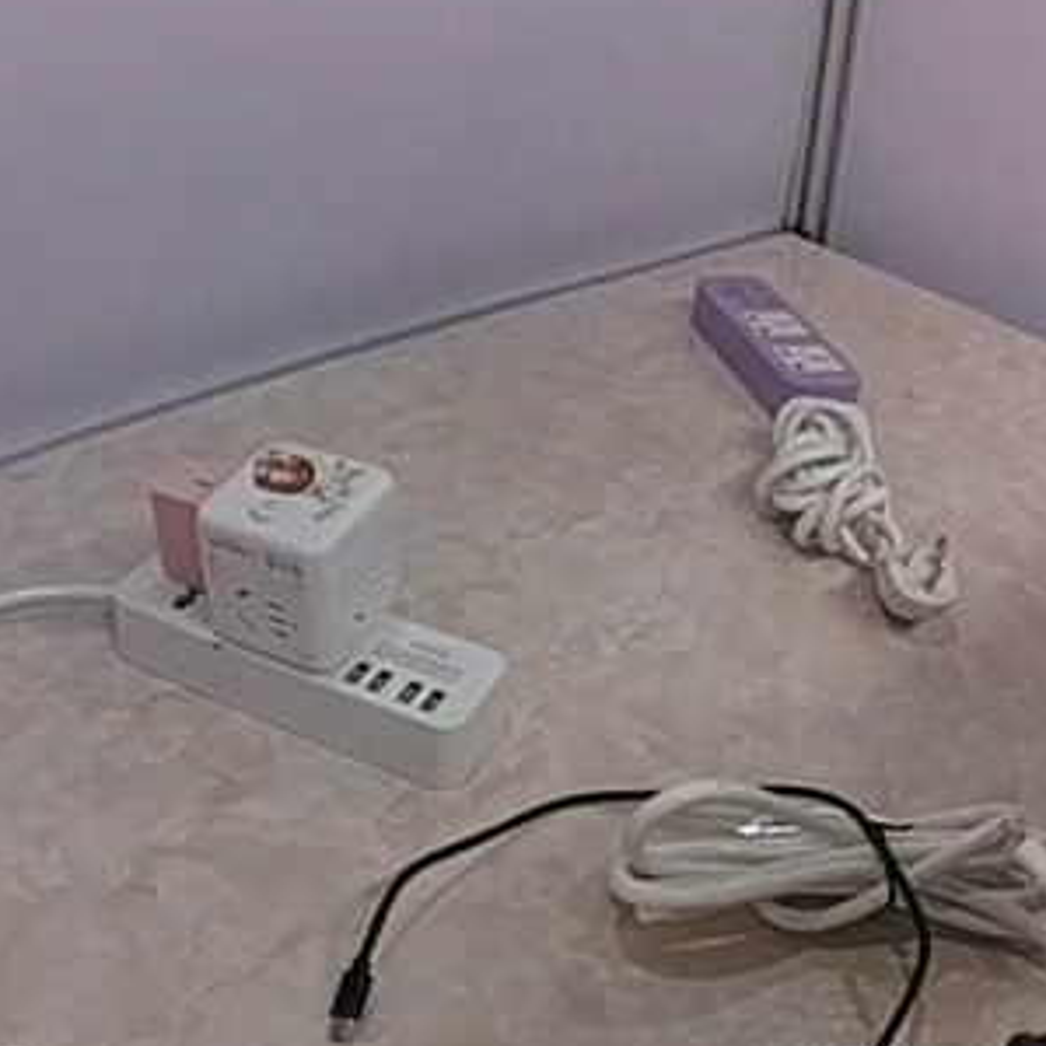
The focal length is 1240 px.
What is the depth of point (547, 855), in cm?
41.6
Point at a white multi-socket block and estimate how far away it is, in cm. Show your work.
Location: (302, 529)
Edge pixels: (299, 446), (299, 666)
Size in the image = 666 - 446 = 220 px
Physical size ≈ 8.0 cm
Distance from the camera = focal length * physical size / size in the image = 1240 * 8.0 / 220 = 45.1 cm
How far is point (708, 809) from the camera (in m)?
0.420
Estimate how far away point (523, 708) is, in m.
0.481
